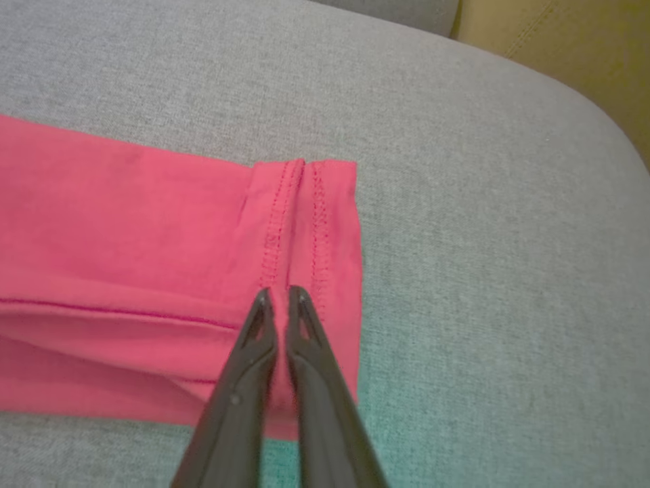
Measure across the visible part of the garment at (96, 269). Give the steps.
True size: about 10.1 cm
Edges: (86, 414), (107, 139)
Size in pixels = sqrt((107 - 86)^2 + (414 - 139)^2) = 276 px
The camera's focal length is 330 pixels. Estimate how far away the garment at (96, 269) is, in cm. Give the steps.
Depth = focal length * true size / size in pixels = 330 * 10.1 / 276 = 12.1 cm
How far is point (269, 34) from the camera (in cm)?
19.2
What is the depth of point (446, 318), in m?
0.141
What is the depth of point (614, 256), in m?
0.177
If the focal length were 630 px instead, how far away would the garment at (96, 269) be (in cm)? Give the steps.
Depth = focal length * true size / size in pixels = 630 * 10.1 / 276 = 23.1 cm
